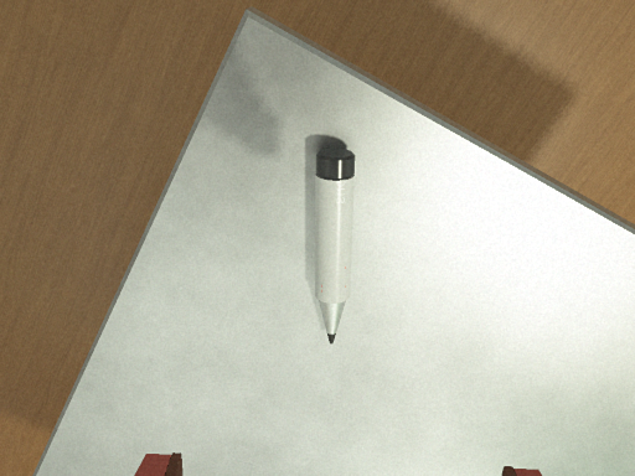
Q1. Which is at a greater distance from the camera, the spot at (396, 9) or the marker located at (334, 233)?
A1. spot at (396, 9)

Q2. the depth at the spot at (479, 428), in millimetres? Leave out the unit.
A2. 306

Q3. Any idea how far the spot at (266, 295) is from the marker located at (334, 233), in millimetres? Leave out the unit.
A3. 53

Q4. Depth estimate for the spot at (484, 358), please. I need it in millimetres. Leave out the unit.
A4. 287

